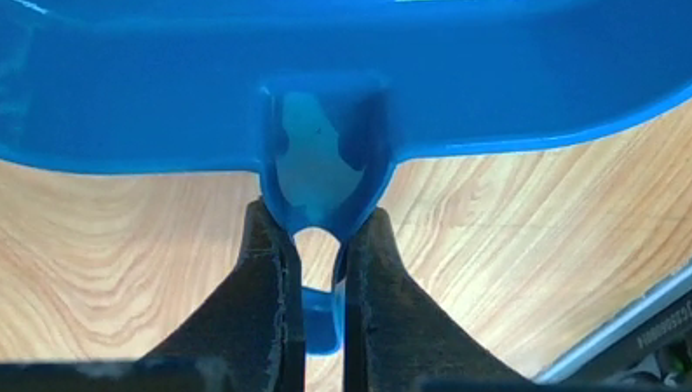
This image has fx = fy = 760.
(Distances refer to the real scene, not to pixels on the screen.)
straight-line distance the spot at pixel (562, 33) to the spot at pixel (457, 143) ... 1 inch.
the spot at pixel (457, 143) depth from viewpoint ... 4 inches.
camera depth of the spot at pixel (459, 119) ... 4 inches.
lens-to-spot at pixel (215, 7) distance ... 5 inches.
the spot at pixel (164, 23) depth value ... 5 inches.
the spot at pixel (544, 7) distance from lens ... 5 inches.
